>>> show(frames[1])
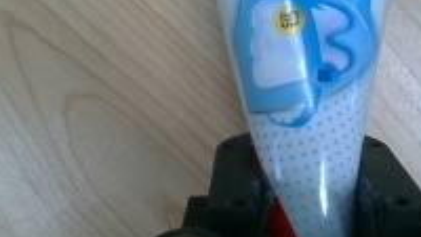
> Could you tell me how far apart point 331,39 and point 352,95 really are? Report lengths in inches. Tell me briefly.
Estimated: 0.4 inches.
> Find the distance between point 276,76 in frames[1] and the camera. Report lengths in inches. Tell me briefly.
The camera is 3.1 inches from point 276,76 in frames[1].
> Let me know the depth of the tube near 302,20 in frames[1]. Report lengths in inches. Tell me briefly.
I'd say 3.1 inches.
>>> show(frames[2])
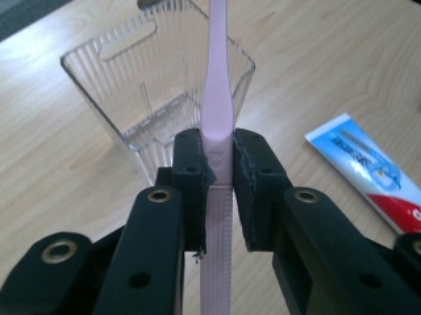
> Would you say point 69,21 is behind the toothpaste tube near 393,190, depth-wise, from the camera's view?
yes
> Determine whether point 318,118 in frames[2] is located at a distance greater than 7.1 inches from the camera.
yes
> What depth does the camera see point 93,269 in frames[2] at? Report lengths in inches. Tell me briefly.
That's 2.4 inches.
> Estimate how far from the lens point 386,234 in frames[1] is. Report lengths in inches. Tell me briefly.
It's roughly 2.8 inches from the lens.
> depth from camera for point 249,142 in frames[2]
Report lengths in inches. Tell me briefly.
3.9 inches, roughly.
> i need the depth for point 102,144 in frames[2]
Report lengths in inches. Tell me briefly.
Around 11.5 inches.
